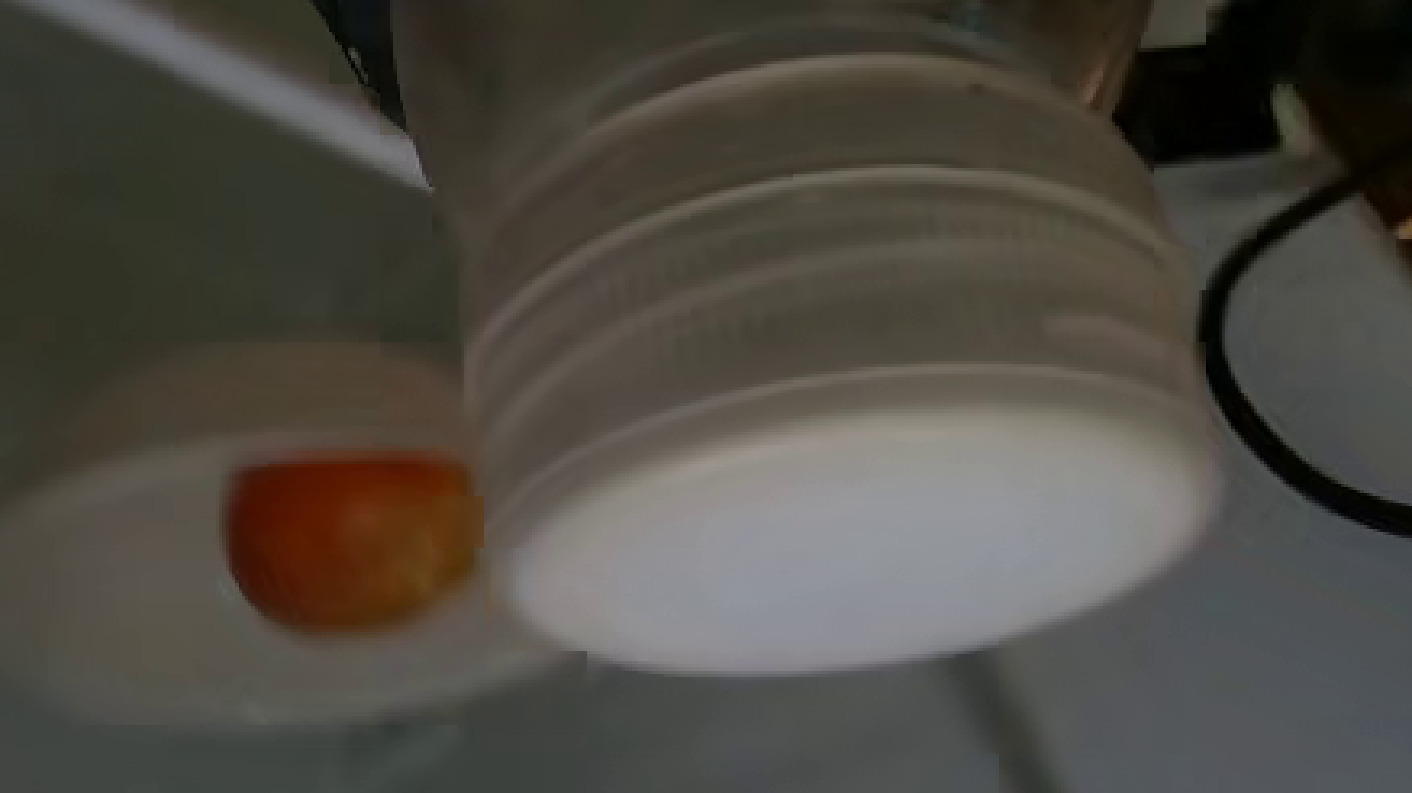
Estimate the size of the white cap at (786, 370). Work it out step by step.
Actual span ≈ 3.8 cm
Edge pixels: (473, 415), (1188, 313)
Span in the image = √((1188 - 473)² + (415 - 313)²) = 722 px
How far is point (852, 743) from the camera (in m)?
0.350
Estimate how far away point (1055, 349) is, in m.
0.060
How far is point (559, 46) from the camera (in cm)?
7.0
